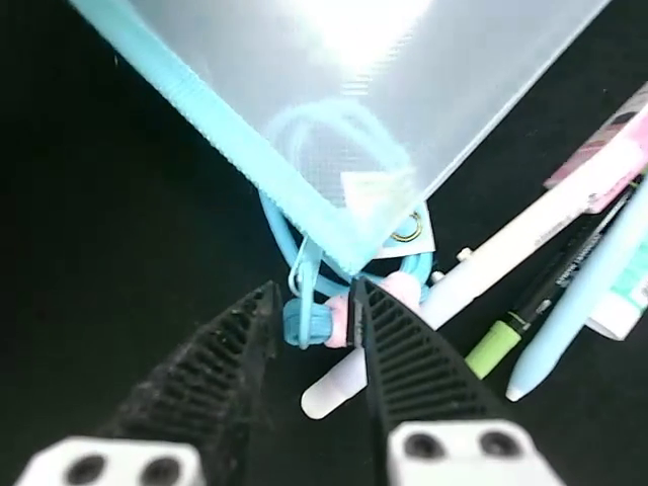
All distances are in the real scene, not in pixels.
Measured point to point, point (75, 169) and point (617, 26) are 8 inches apart.
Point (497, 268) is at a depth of 6 inches.
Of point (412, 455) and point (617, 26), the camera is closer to point (412, 455).
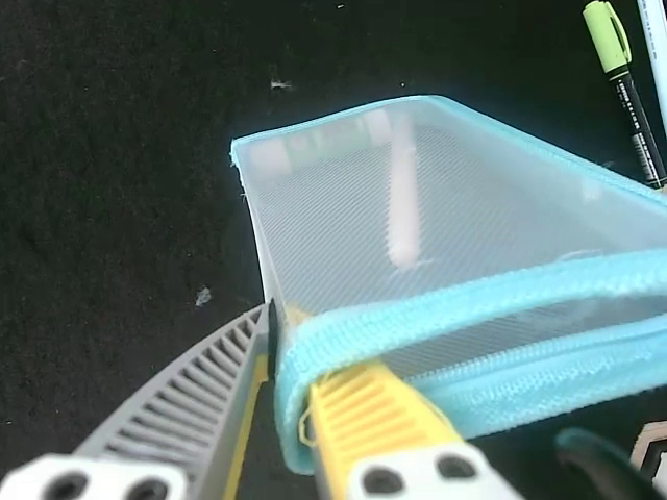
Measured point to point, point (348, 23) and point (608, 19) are 6 inches apart.
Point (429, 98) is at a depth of 11 inches.
